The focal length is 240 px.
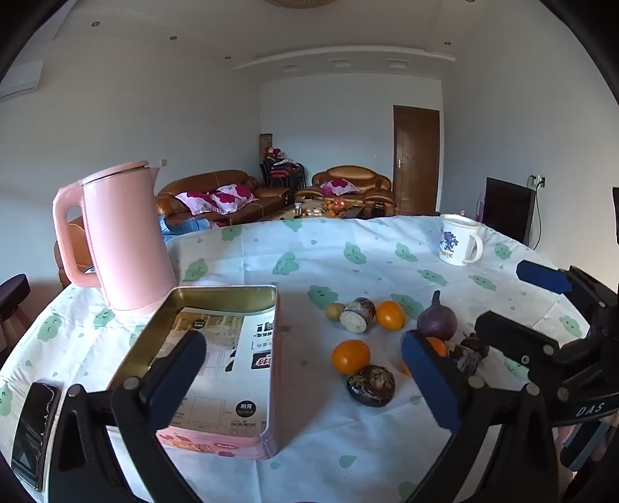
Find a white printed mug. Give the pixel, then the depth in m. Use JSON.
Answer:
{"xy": [460, 240], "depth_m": 0.414}

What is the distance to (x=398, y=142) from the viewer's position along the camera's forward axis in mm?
3659

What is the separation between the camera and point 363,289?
0.369 m

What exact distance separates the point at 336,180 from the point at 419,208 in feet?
5.713

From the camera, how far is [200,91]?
99.50 inches

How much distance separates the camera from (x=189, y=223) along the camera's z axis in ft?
4.923

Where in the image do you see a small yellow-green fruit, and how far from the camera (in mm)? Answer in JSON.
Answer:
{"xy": [334, 311], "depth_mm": 293}

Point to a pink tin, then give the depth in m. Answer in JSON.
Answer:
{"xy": [228, 288], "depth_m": 0.296}

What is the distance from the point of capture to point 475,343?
19.8 centimetres

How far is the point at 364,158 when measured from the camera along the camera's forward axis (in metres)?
3.948

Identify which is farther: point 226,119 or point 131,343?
point 226,119

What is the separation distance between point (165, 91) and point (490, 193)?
12.203 ft

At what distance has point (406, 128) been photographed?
3.502m

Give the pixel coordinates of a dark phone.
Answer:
(35, 425)

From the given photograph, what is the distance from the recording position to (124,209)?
0.253m

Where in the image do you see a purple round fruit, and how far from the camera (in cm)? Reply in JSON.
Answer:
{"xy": [437, 319], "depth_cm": 23.0}

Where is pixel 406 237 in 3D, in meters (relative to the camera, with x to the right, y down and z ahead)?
(0.243, -0.064, 0.516)

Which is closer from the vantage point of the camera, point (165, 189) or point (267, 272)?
point (267, 272)

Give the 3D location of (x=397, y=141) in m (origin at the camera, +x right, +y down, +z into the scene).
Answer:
(1.720, -2.247, 3.661)

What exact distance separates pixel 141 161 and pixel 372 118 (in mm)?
4447

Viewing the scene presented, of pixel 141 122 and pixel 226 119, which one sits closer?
pixel 141 122

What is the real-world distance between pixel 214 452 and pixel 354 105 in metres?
4.742

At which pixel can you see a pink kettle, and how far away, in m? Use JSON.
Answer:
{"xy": [123, 236], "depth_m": 0.262}
